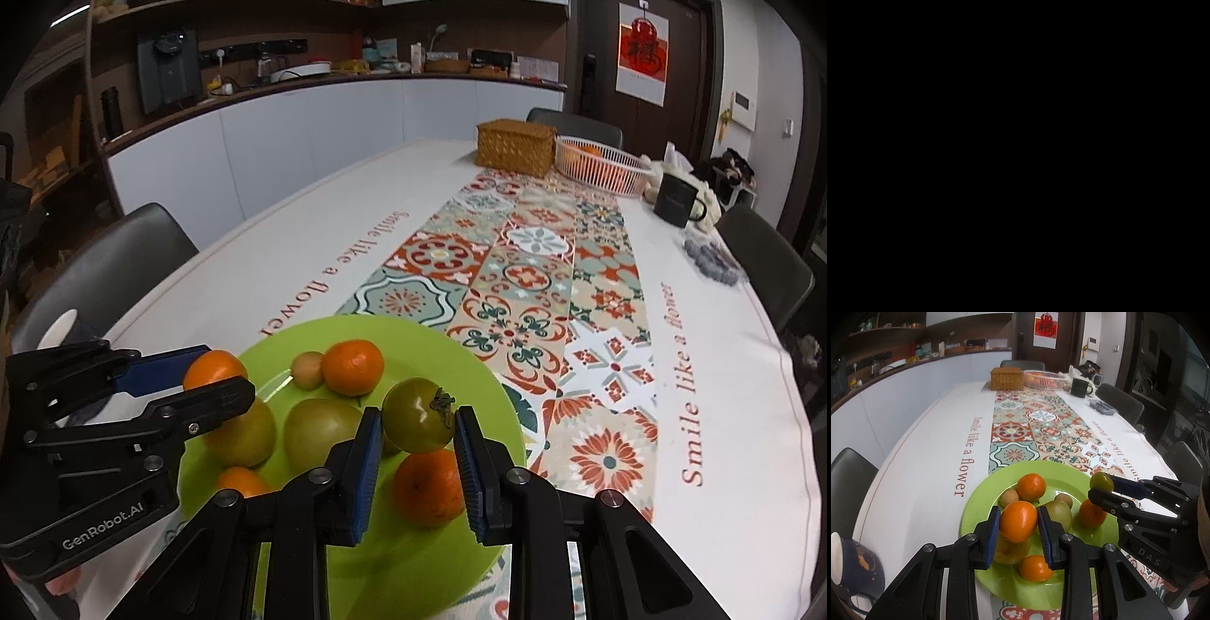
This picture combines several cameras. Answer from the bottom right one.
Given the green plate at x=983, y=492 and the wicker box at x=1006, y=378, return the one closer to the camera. the green plate
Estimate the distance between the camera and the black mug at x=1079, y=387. 598mm
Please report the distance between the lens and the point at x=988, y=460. 274mm
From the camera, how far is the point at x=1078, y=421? 419mm
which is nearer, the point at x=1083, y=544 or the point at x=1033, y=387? the point at x=1083, y=544
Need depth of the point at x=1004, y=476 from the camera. 222mm
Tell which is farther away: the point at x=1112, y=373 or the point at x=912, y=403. the point at x=1112, y=373
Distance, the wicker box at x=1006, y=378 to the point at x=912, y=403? 946mm
